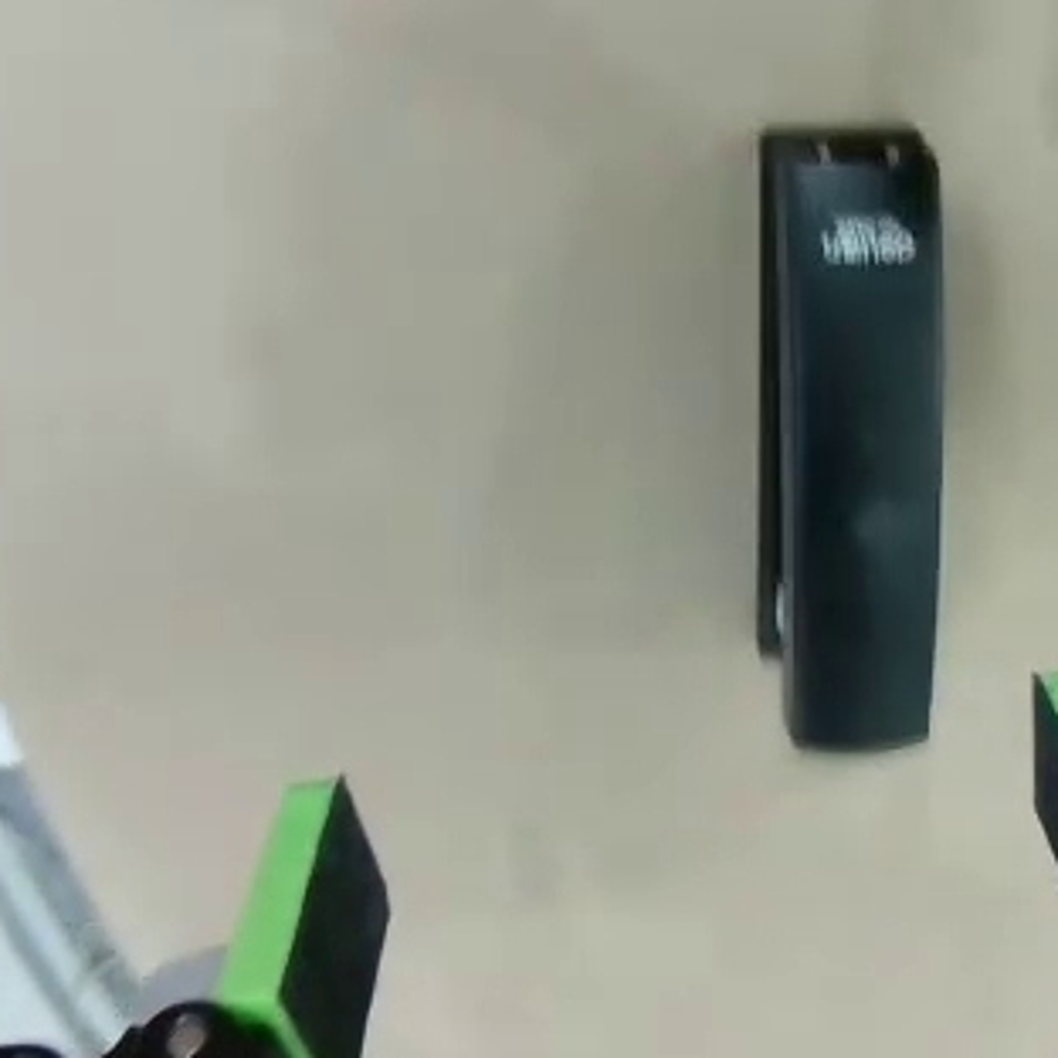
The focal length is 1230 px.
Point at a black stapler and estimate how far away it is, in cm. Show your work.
Pixel: (849, 479)
Endpoints: (847, 748), (852, 130)
Apparent size = sqrt((852 - 847)^2 + (748 - 130)^2) = 618 px
Real size: about 11.5 cm
Depth = focal length * real size / apparent size = 1230 * 11.5 / 618 = 22.9 cm
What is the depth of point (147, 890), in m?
0.31
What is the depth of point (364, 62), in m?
0.23
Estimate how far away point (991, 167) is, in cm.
24.3
